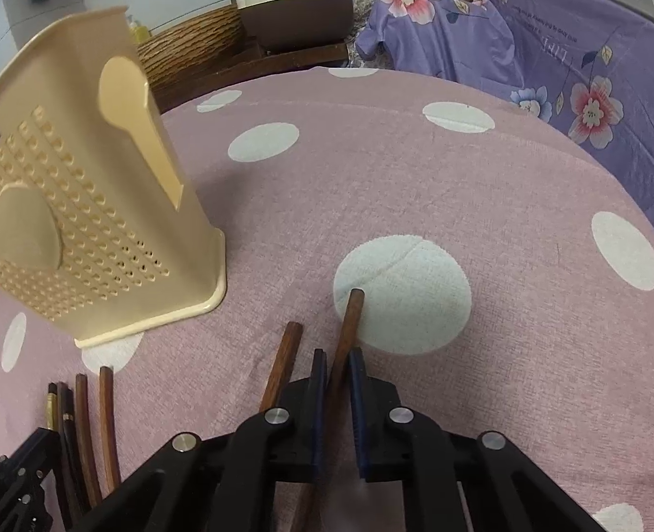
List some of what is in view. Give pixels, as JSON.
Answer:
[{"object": "pot", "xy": [292, 3]}, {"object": "purple floral cloth", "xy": [582, 87]}, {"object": "cream perforated utensil holder", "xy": [68, 218]}]

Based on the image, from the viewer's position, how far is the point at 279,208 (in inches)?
7.75

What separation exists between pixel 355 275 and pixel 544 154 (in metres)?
0.21

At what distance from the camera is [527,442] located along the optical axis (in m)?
0.09

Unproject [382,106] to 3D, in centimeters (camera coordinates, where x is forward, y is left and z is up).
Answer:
(26.9, -5.4, 16.1)

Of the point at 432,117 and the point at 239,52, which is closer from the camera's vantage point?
the point at 432,117

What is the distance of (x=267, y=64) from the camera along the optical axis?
512mm

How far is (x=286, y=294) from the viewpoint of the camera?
0.16 meters

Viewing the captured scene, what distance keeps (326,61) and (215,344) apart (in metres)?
0.60

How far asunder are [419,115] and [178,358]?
0.28 m

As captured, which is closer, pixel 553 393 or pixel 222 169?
pixel 553 393

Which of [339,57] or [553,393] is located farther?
[339,57]

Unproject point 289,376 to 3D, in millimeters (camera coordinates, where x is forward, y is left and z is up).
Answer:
(128, 17, -49)

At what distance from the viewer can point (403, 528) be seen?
81mm

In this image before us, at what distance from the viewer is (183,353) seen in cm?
14.4

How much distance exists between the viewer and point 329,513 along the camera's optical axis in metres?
0.09

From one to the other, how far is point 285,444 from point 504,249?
0.15 meters

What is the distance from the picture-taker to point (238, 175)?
231 mm
